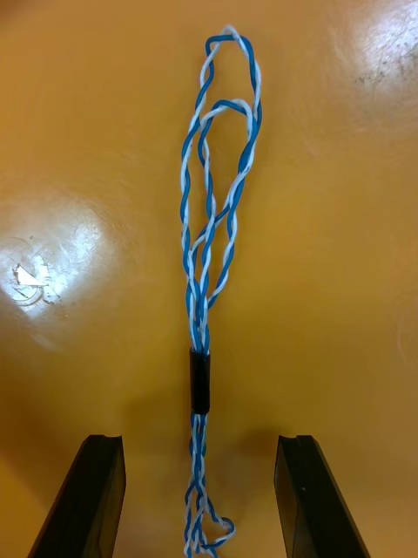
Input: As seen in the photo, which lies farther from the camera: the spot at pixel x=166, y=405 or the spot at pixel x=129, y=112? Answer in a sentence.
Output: I'd go with the spot at pixel x=166, y=405.
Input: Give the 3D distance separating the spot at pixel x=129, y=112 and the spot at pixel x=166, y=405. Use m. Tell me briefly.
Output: ~0.088 m
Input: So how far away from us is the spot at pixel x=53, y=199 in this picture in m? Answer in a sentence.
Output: It's roughly 0.097 m from the lens.
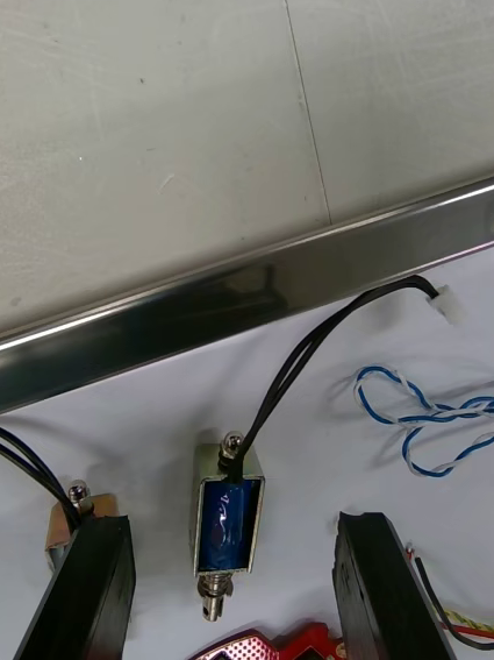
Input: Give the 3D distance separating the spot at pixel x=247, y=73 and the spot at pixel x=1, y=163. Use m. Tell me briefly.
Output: ~0.053 m
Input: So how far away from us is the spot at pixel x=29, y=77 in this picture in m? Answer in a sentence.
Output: It's roughly 0.084 m from the lens.
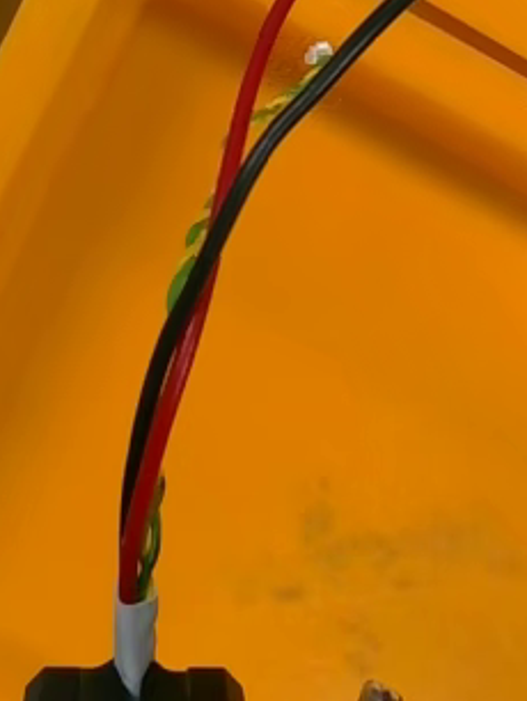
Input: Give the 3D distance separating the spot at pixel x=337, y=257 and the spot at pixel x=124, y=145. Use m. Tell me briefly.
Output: ~0.077 m
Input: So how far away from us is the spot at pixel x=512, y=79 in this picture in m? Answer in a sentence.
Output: It's roughly 0.218 m from the lens.
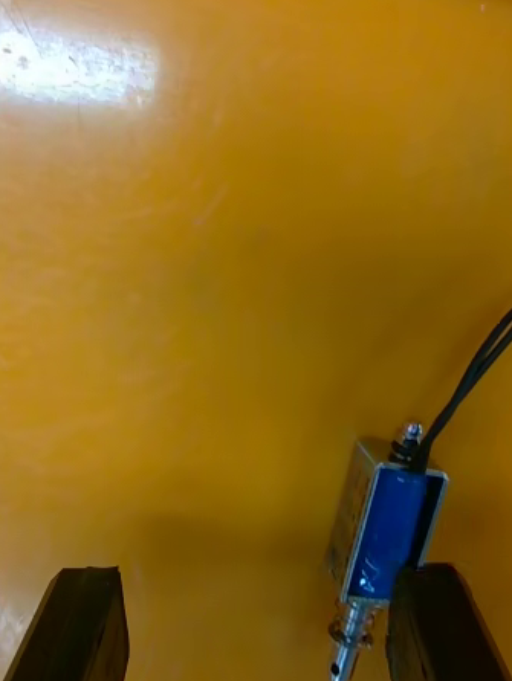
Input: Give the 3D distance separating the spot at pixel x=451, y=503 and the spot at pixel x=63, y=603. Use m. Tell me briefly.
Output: ~0.084 m
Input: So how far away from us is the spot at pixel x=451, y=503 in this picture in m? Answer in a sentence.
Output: It's roughly 0.137 m from the lens.
